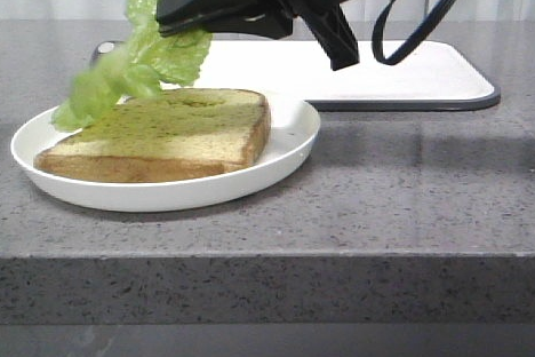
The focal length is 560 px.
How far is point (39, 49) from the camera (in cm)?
86.7
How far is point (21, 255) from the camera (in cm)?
25.8
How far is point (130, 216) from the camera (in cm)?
28.5
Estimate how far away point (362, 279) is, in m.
0.26
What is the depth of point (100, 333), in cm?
29.8
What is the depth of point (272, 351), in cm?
30.4
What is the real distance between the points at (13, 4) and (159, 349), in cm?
74.2
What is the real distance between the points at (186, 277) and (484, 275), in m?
0.14
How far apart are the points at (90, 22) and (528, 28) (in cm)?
66.3
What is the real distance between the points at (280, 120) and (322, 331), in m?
0.17
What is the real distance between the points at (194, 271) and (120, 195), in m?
0.05
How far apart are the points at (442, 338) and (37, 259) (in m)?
0.21
